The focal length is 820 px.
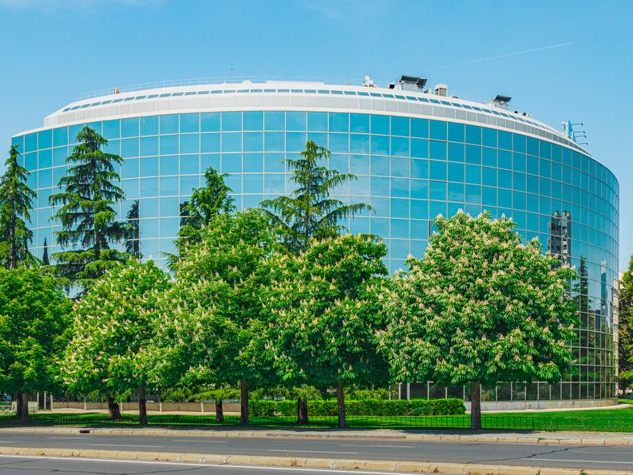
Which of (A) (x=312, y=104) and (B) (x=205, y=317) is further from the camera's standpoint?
(A) (x=312, y=104)

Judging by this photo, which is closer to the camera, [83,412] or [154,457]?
[154,457]

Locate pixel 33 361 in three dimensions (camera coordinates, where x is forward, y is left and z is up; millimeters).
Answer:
(47292, 16356, -7142)

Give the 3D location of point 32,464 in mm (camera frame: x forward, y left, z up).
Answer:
(22547, 7820, -6239)

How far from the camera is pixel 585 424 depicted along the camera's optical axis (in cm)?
3796

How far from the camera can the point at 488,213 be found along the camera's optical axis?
40355mm

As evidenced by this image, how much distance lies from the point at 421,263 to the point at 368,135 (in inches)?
971

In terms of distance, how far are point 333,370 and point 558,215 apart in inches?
1475

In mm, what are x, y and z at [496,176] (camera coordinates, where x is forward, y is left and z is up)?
(65494, -14536, 4953)

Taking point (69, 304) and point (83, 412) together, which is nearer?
point (69, 304)

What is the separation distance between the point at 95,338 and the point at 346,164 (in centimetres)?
2522

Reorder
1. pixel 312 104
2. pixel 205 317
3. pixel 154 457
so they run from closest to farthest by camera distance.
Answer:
1. pixel 154 457
2. pixel 205 317
3. pixel 312 104

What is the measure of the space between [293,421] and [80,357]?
41.9ft

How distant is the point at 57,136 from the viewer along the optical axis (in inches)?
2645

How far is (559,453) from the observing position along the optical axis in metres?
26.1

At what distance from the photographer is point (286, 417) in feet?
172

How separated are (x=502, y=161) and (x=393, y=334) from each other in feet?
107

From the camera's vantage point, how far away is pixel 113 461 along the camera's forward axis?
75.2 ft

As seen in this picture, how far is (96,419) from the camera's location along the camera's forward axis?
51100 millimetres

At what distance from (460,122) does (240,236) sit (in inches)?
1100

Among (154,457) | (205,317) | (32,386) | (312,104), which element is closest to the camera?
(154,457)

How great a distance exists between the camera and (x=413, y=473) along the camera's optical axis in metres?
18.9

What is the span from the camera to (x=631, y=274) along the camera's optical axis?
5981cm
